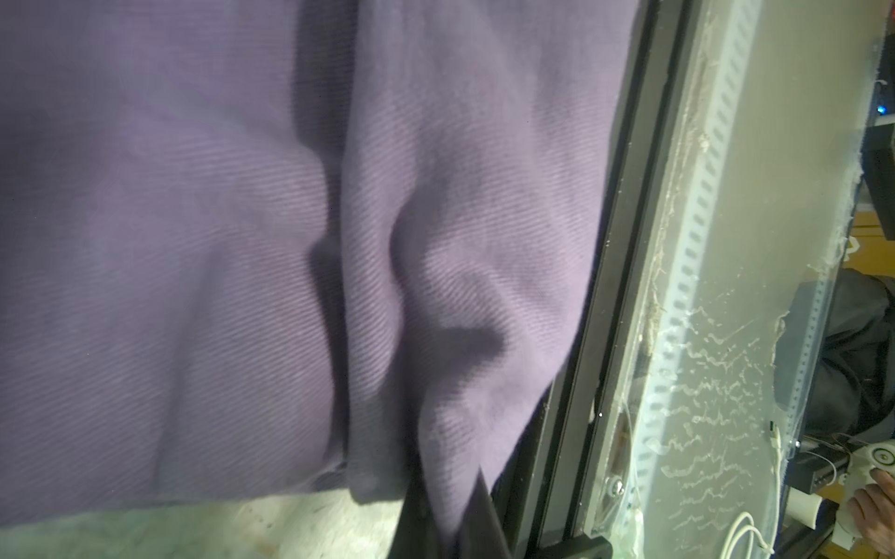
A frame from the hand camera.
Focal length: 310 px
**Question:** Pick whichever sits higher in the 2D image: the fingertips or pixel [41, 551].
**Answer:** The fingertips

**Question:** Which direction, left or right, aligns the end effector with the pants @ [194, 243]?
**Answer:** Left

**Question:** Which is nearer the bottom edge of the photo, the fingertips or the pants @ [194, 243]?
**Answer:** The fingertips

